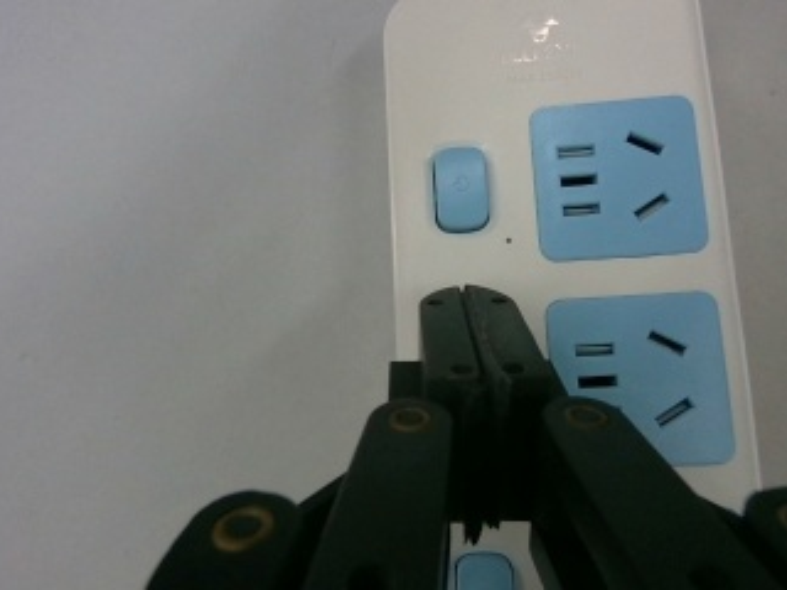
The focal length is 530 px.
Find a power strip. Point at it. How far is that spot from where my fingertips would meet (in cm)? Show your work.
Where the fingertips would meet: pixel (469, 325), depth ≈ 11.2 cm
Power strip: pixel (557, 158), depth ≈ 11.3 cm
Ahead = object depth - fingertip depth = 11.3 - 11.2 = 0.1 cm
Right of the fingertips ≈ 1.9 cm
Down from the fingertips ≈ -3.5 cm
Distance = sqrt(ahead^2 + right^2 + down^2) = sqrt(0.1^2 + 1.9^2 + (-3.5)^2) = 4.0 cm
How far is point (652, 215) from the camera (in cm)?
10.8
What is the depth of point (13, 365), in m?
0.150
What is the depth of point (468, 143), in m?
0.116
